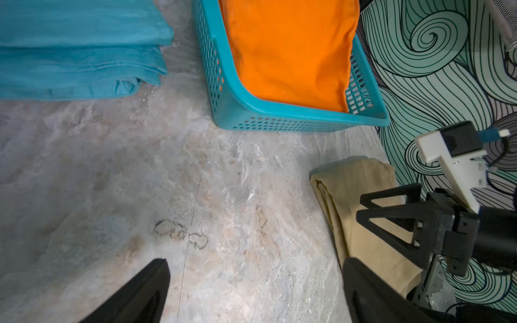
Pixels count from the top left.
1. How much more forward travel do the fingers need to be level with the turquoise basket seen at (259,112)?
9.6 centimetres
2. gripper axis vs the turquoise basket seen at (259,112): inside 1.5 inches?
no
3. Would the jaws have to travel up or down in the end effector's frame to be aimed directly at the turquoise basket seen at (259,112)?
up
